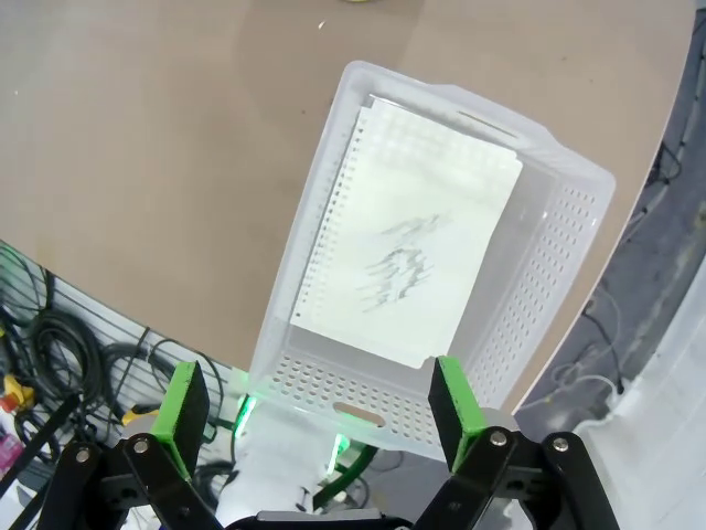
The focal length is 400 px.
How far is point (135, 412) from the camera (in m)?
0.645
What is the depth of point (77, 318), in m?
0.613
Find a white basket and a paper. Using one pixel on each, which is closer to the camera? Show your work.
White basket: at (302, 370), depth: about 38.9 cm
Paper: at (423, 190), depth: about 33.9 cm
Compare the depths: 33.9 < 38.9
Answer: paper
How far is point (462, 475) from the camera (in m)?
0.081
